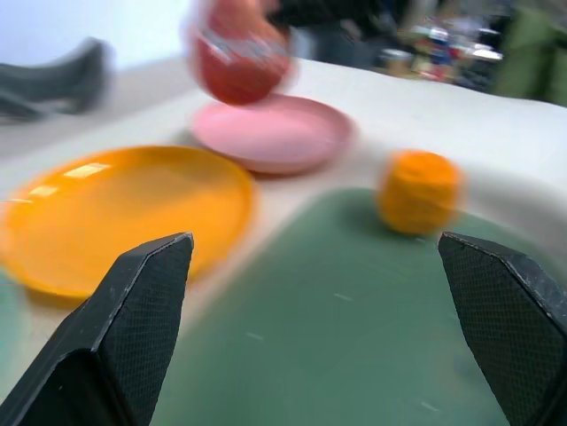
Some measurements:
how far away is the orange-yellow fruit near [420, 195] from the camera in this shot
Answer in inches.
9.9 inches from the camera.

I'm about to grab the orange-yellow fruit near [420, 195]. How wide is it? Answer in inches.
Probably around 2.1 inches.

